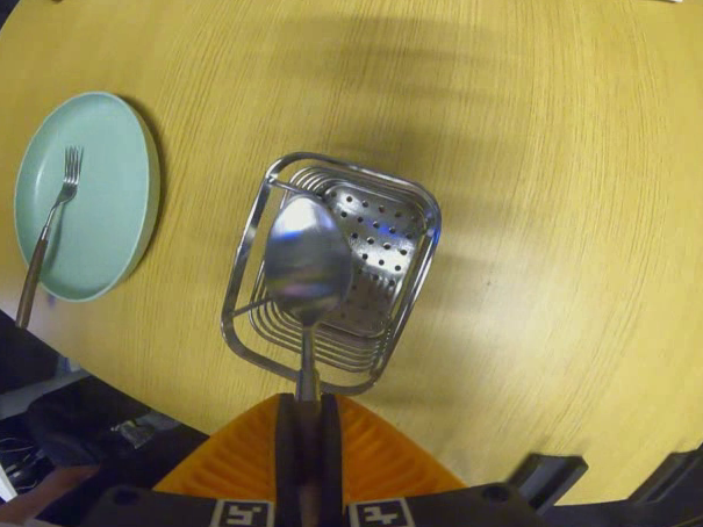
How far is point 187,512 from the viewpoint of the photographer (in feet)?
0.20

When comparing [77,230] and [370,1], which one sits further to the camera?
[77,230]

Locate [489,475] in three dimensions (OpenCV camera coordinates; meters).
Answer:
(0.114, 0.191, 0.242)

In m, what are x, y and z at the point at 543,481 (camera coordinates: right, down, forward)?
(0.157, 0.196, 0.223)

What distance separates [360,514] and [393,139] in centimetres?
23.3

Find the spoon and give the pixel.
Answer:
(307, 265)

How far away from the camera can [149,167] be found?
0.25 m

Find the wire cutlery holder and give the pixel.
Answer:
[373, 225]

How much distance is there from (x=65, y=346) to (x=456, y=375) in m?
0.38

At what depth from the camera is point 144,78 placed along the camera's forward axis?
0.879 ft

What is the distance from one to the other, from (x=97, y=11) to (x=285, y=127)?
347 mm

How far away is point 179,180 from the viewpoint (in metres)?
0.27

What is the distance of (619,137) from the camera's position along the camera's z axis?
0.20 meters

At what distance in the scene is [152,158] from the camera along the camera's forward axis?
25.7cm

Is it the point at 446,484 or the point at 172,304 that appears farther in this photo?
the point at 172,304

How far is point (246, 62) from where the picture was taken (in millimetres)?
250

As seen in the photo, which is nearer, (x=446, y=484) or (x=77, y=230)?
(x=446, y=484)

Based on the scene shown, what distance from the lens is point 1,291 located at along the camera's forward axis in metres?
0.33

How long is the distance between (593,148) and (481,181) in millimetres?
90

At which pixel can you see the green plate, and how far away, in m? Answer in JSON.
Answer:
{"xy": [105, 156], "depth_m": 0.272}
